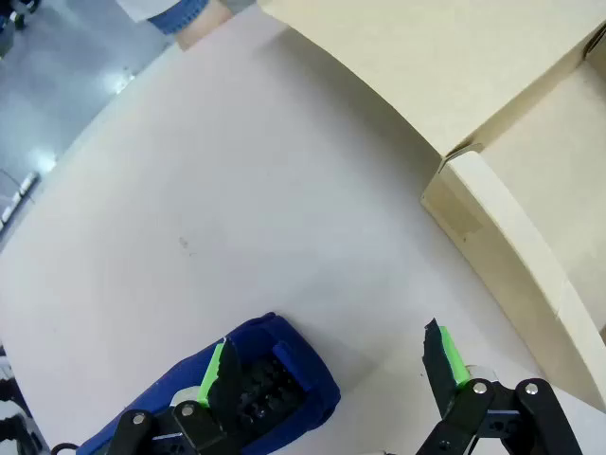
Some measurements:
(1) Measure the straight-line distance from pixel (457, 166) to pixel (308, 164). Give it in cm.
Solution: 12.9 cm.
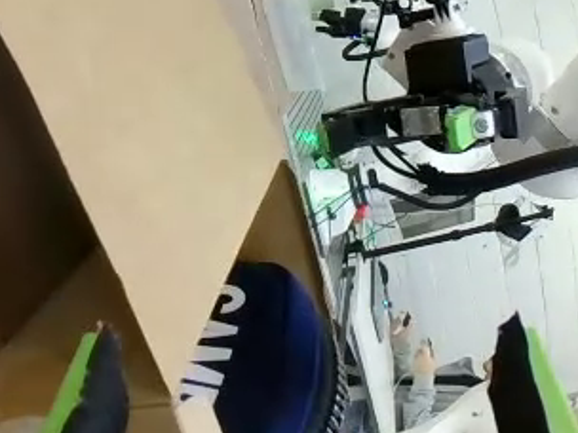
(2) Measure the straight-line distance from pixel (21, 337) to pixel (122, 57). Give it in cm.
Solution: 11.4 cm.
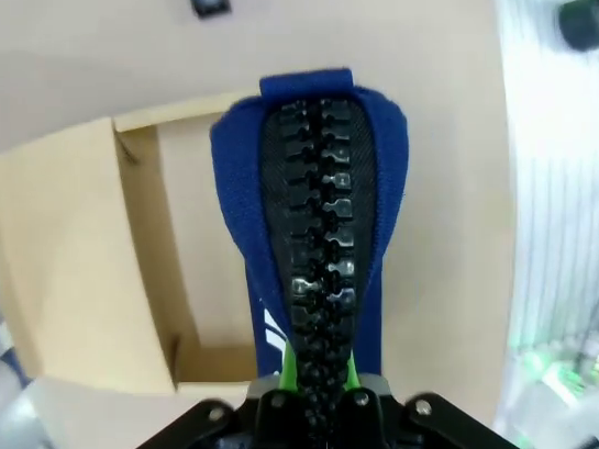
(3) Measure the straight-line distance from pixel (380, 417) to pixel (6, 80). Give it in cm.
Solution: 47.9 cm.
